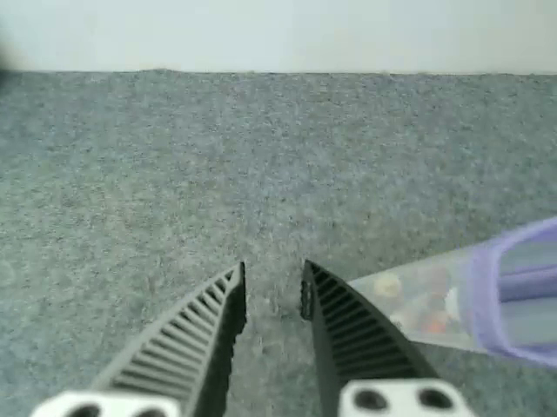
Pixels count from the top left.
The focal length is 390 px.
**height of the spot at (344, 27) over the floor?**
It's 5.7 cm up.

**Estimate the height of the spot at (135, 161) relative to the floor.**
Its height is 0.0 cm.

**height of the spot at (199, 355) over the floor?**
It's 20.6 cm up.

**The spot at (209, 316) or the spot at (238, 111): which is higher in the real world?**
The spot at (209, 316) is higher.

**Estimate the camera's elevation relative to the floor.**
The camera is at 30.1 cm.

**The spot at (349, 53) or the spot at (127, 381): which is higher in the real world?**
It's the spot at (127, 381).

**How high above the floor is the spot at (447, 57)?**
Its height is 2.0 cm.

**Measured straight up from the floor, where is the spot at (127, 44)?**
Its height is 3.3 cm.

